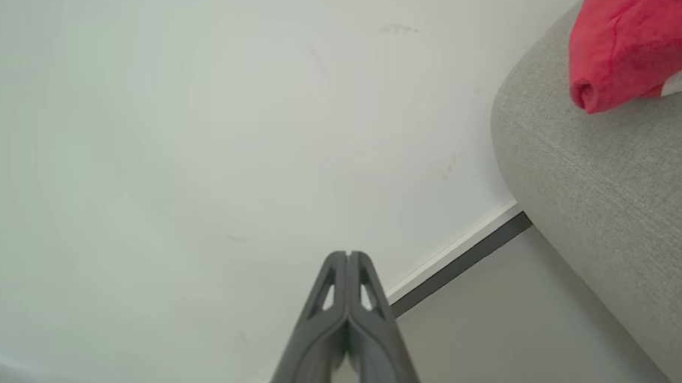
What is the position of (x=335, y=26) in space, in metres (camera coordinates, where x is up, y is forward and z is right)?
(0.217, 0.514, -0.008)

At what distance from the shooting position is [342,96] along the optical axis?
0.554 meters

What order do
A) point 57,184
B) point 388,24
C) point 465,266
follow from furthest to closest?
point 465,266, point 57,184, point 388,24

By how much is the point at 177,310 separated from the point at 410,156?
55.0cm

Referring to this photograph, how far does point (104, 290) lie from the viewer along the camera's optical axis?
2.285 ft

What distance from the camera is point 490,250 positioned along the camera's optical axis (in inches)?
27.12

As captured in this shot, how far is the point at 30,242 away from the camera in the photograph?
0.642 metres

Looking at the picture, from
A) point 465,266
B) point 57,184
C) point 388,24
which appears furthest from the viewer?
point 465,266

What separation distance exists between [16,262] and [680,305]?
92.6 cm

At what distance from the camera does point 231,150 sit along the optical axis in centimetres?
58.3

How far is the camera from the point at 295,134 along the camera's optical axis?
57.6 cm

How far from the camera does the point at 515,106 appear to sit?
37.4 centimetres

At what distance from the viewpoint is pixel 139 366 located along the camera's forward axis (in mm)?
797

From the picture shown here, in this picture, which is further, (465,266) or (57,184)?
(465,266)

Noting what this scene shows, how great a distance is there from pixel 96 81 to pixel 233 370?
25.39 inches

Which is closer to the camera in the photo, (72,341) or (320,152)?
(320,152)

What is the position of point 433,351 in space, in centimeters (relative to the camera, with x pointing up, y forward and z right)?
(-29.6, 64.1, 17.0)

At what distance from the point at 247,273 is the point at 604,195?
1.960ft

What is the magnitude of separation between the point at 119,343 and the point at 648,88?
0.946m

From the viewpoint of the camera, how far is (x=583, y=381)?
435 millimetres

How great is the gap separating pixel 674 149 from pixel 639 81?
47mm

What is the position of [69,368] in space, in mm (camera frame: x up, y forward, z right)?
(-407, 797, -631)

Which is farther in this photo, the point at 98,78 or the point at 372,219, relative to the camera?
the point at 372,219
